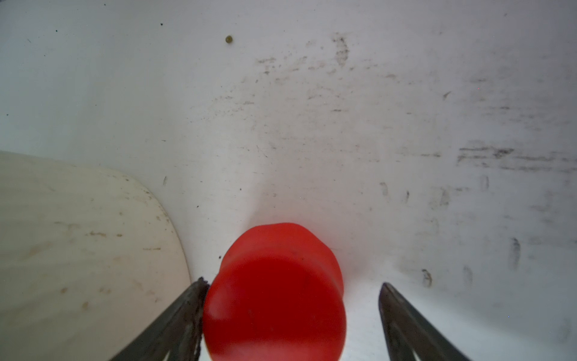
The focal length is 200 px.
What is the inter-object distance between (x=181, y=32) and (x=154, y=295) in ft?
0.60

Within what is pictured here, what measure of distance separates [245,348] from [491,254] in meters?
0.12

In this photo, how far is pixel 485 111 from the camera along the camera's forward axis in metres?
0.10

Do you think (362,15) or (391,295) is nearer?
(391,295)

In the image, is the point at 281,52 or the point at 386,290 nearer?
the point at 386,290

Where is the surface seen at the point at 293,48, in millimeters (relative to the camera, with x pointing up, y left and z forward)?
(81, -2, 135)

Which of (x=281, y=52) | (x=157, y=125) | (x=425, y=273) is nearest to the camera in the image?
(x=425, y=273)

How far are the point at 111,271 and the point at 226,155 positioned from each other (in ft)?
0.28

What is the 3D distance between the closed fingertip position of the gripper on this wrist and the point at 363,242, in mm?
48

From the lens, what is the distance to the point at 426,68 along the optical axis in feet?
0.36

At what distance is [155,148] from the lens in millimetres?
165

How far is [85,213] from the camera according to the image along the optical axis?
108 millimetres

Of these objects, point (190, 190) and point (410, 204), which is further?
point (190, 190)

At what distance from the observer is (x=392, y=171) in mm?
112

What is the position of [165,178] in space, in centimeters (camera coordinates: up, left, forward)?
(0.1, 9.9, 16.0)

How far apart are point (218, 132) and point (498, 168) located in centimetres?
16.4

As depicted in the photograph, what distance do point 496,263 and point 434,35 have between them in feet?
0.37

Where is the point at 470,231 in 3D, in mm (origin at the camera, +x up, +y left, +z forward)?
(-24, -89, 100)

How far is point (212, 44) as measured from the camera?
0.507 feet

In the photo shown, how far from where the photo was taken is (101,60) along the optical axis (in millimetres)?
193

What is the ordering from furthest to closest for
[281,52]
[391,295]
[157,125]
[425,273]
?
[157,125] → [281,52] → [425,273] → [391,295]

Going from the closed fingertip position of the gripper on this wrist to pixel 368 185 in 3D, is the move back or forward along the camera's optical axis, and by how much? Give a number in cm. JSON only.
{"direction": "forward", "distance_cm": 2.0}

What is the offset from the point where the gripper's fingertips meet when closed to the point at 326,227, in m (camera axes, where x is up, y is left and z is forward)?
(0.024, -0.021, 0.026)

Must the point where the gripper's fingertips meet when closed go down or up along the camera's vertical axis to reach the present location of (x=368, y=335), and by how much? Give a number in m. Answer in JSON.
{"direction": "down", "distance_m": 0.029}

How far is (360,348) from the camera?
0.367 ft

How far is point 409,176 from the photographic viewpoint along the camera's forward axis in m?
0.11

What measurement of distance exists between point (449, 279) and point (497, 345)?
31 millimetres
